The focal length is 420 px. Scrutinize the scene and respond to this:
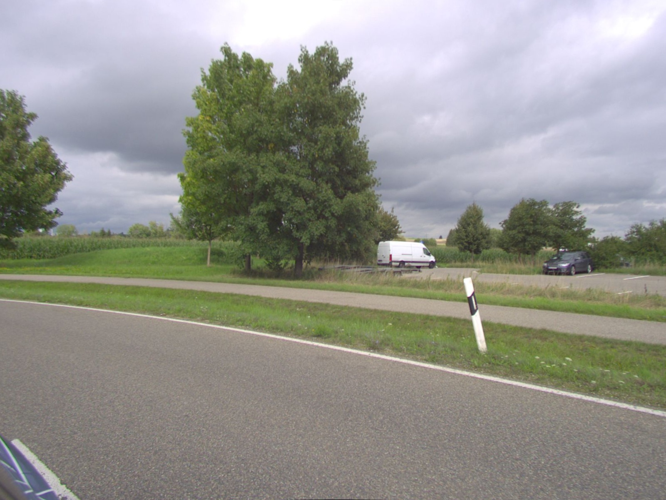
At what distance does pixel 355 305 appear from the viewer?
36.4ft

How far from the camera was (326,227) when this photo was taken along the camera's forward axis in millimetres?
18121

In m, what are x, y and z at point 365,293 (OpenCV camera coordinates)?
(1.12, 1.42, 14.06)

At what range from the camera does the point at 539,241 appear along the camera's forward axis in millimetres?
28924

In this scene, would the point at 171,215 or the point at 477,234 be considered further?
the point at 477,234

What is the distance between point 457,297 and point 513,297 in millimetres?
1896

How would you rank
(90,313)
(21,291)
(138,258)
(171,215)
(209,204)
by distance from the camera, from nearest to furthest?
(90,313) → (21,291) → (209,204) → (171,215) → (138,258)

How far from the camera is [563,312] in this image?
965 centimetres

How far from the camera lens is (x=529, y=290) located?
45.2 ft

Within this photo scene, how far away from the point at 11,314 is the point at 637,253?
62609mm

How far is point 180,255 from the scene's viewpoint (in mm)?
33936

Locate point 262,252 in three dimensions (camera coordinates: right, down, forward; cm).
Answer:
(-303, 10, 1807)

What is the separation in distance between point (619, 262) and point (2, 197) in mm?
39583

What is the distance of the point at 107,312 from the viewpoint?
31.8 feet

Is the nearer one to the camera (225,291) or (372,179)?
(225,291)

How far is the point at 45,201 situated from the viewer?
26986mm

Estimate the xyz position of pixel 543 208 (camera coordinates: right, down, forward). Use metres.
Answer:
(15.14, -2.94, 29.58)

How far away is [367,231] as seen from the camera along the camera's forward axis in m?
20.6

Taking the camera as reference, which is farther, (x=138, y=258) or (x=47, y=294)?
(x=138, y=258)

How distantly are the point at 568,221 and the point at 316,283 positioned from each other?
2349cm

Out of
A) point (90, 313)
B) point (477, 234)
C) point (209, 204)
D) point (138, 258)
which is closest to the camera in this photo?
point (90, 313)

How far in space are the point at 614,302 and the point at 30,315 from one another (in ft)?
50.1

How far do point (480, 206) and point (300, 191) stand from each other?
1302 inches
